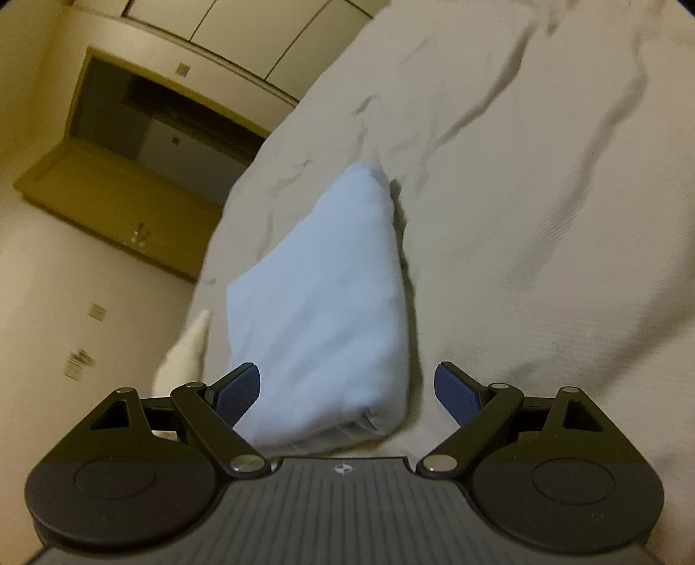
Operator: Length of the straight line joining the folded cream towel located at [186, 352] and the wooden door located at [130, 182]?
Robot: approx. 186.7 cm
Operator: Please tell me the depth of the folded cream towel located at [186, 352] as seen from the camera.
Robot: approx. 65.3 cm
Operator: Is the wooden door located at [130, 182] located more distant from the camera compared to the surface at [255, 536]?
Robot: yes
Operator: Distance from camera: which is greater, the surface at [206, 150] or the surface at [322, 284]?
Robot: the surface at [206, 150]
